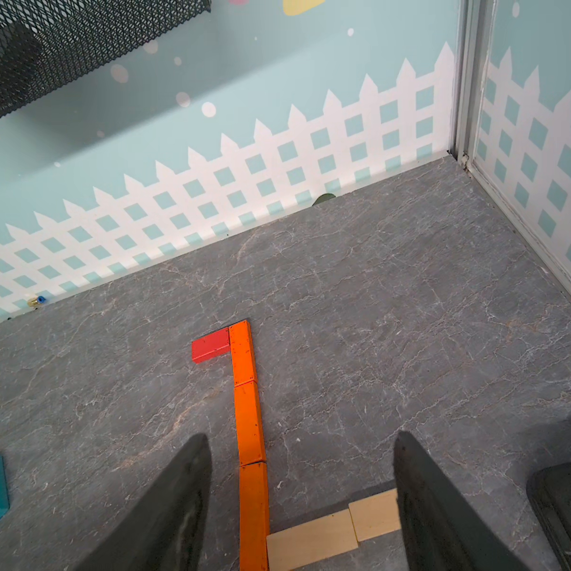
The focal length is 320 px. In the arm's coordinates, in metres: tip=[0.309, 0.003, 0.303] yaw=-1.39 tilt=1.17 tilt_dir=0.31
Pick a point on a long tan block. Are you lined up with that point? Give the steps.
Long tan block: at (375, 512)
Spot straight below the gripper: (387, 528)
Offset right in the picture ~ -0.010 m
Offset up in the picture ~ 0.011 m
Picture right, in the arm's axes = (cos(yaw), sin(yaw)) = (cos(-1.39), sin(-1.39)) = (0.180, -0.984)
Picture up, in the arm's axes = (-sin(yaw), cos(yaw)) = (0.984, 0.180)
Move = offset right * picture right + offset up * picture up = -0.010 * (0.180, -0.984) + 0.011 * (0.984, 0.180) = (0.009, 0.012) m
New position = tip + move = (0.309, 0.003) + (0.009, 0.012) = (0.318, 0.015) m
Distance to move = sqrt(0.009**2 + 0.012**2) = 0.015 m
Lined up (within 0.02 m)? 0.015 < 0.02, so yes
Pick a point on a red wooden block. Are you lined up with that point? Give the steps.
Red wooden block: at (210, 346)
Spot straight below the gripper: (387, 528)
Offset right in the picture ~ -0.229 m
Offset up in the picture ~ 0.205 m
Picture right, in the arm's axes = (cos(yaw), sin(yaw)) = (cos(-1.39), sin(-1.39)) = (0.180, -0.984)
Picture up, in the arm's axes = (-sin(yaw), cos(yaw)) = (0.984, 0.180)
Move = offset right * picture right + offset up * picture up = -0.229 * (0.180, -0.984) + 0.205 * (0.984, 0.180) = (0.160, 0.262) m
New position = tip + move = (0.309, 0.003) + (0.160, 0.262) = (0.469, 0.265) m
Distance to move = sqrt(0.160**2 + 0.262**2) = 0.307 m
Lined up (within 0.02 m)? 0.307 >= 0.02, so no
